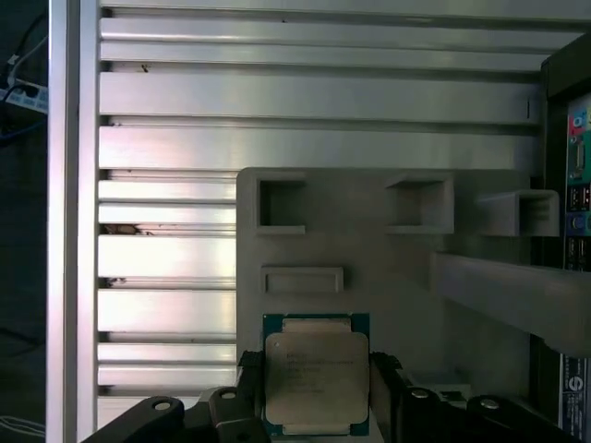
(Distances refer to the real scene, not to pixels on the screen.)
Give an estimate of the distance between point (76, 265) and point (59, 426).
11.7cm
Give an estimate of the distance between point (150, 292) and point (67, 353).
7.5cm
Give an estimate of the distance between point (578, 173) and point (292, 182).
19.4cm
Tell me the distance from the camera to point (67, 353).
26.3cm
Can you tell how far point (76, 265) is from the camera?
26.4cm
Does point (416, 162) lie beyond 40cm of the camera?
No
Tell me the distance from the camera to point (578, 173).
24.4cm
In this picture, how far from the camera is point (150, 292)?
26.5cm
